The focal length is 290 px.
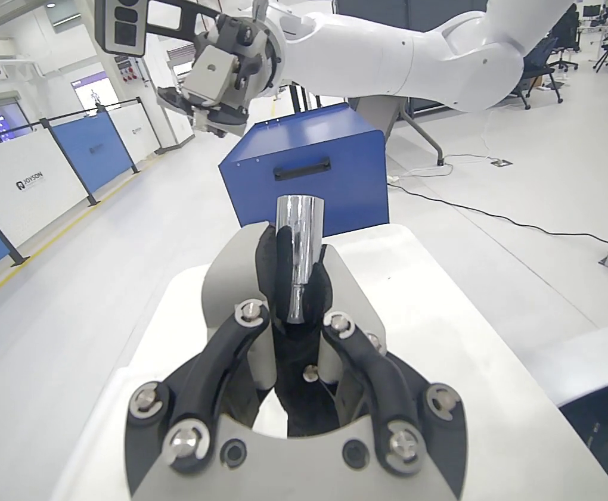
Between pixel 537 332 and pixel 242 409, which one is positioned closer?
pixel 242 409

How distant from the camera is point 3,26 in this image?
4093 millimetres

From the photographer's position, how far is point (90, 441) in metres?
0.345

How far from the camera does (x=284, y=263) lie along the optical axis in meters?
0.111

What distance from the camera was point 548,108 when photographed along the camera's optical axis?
10.545 feet

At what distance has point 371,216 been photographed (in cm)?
76.5

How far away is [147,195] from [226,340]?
4.155 meters

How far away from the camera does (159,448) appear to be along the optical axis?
0.060 m

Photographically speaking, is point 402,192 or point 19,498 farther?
point 402,192

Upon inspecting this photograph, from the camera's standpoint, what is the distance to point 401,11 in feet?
11.021

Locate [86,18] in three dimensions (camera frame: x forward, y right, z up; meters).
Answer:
(3.837, -3.198, 3.422)

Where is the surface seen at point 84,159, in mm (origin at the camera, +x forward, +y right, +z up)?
(3801, -3050, 1264)

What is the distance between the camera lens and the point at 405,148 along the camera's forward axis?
3023 millimetres

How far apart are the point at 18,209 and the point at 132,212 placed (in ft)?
3.638

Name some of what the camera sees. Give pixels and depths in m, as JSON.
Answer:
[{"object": "lock", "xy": [299, 214], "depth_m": 0.116}]

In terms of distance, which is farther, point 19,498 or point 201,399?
point 19,498

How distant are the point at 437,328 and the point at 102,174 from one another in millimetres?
5055

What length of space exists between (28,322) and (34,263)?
45.82 inches
